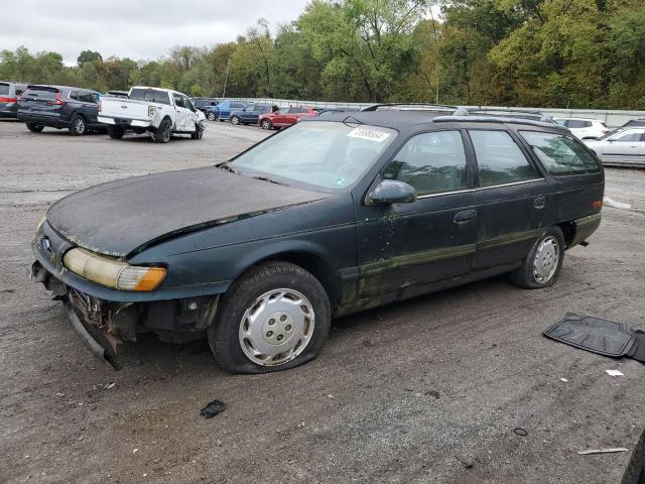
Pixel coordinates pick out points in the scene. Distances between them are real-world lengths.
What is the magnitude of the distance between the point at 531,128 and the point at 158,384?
4.09 m

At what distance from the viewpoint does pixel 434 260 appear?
415 cm

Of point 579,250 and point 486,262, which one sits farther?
point 579,250

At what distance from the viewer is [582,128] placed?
2341 cm

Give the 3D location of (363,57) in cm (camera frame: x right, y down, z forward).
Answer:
(471, -2120, 6284)

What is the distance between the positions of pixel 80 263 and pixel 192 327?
71 cm

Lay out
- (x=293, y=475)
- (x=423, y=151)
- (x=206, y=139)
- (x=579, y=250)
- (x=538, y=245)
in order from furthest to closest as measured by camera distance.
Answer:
1. (x=206, y=139)
2. (x=579, y=250)
3. (x=538, y=245)
4. (x=423, y=151)
5. (x=293, y=475)

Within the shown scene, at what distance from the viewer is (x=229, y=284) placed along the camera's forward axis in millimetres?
3062

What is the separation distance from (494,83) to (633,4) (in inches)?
513

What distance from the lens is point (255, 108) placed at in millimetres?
39000

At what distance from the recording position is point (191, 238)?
2996 millimetres

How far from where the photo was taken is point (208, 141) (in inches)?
840

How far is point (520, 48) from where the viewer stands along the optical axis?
140 ft

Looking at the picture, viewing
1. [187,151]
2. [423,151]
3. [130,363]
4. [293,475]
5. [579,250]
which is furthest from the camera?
[187,151]

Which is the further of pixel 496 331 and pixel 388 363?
pixel 496 331

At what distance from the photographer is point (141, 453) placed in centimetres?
258

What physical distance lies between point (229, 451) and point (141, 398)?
2.25 feet

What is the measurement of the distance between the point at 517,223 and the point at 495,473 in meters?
2.66

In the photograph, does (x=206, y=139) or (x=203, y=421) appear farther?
(x=206, y=139)

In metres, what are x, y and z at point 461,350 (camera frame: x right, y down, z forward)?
(0.99, 0.77, 3.88)

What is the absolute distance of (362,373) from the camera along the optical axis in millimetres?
3459

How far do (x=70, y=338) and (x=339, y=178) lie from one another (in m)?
2.11

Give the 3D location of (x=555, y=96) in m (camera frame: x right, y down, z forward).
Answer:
(18.42, -11.50, 43.03)
